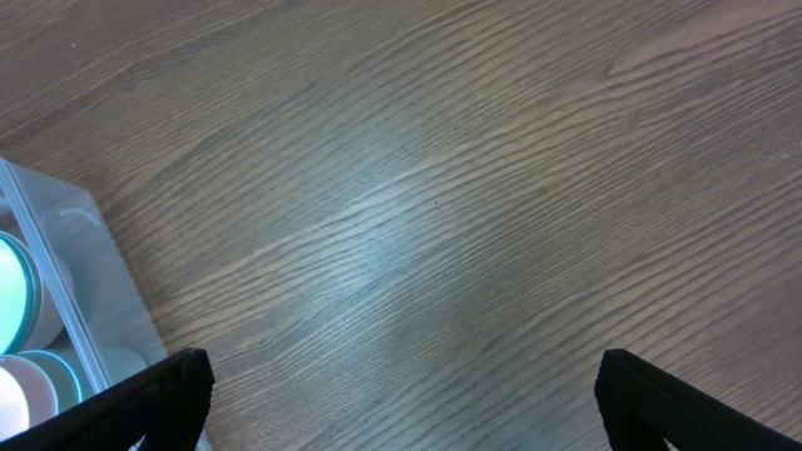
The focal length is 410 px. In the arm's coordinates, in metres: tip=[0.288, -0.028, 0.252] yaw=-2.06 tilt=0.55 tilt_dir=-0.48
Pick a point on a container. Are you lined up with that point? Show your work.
Container: pixel (75, 251)
Spot straight below the gripper: (400, 299)
Offset right in the picture ≈ -0.249 m
Offset up in the picture ≈ 0.038 m
Picture right, in the arm's axes = (cos(yaw), sin(yaw)) = (cos(-2.06), sin(-2.06)) = (-0.470, -0.883)
Picture up, in the arm's axes = (-sin(yaw), cos(yaw)) = (0.883, -0.470)
Move = offset right * picture right + offset up * picture up = -0.249 * (-0.470, -0.883) + 0.038 * (0.883, -0.470) = (0.151, 0.202) m
Goal = tip + move = (0.288, -0.028) + (0.151, 0.202) = (0.439, 0.174) m
Distance to move = sqrt(0.151^2 + 0.202^2) = 0.252 m
Lined up (within 0.02 m)? 0.252 >= 0.02, so no
